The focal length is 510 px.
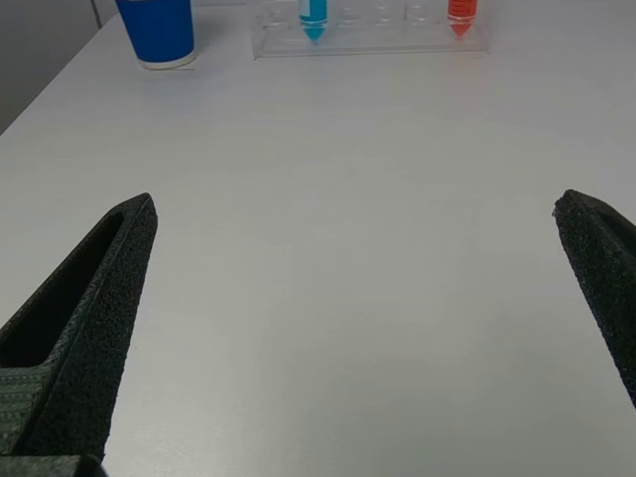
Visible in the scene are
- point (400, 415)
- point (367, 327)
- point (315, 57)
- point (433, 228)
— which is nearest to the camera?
point (400, 415)

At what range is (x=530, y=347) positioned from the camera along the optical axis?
0.26 meters

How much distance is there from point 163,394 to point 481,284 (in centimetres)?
17.9

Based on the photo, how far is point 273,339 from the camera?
0.880ft

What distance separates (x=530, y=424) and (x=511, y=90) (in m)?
0.32

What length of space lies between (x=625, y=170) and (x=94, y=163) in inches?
15.63

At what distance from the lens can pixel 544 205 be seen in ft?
1.10

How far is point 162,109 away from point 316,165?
0.551ft

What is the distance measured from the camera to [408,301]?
281 mm

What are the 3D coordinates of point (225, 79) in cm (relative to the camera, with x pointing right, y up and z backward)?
(-9.0, 15.6, -49.2)

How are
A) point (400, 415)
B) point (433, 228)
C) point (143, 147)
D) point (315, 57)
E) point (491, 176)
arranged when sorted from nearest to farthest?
1. point (400, 415)
2. point (433, 228)
3. point (491, 176)
4. point (143, 147)
5. point (315, 57)

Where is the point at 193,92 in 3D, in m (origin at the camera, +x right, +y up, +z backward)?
(-0.116, 0.137, -0.472)

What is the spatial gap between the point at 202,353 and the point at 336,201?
0.14 metres

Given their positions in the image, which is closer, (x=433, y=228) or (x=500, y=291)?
(x=500, y=291)

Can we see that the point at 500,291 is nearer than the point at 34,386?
No

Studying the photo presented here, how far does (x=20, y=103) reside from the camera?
82.6cm

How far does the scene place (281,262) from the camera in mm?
307

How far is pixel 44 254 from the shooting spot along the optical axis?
0.32 m

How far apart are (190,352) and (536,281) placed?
194 mm

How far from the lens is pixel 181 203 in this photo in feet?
1.16

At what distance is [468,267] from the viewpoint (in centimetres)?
29.8

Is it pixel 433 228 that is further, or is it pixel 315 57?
pixel 315 57

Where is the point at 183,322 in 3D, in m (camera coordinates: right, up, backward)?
(-0.073, -0.046, -0.279)
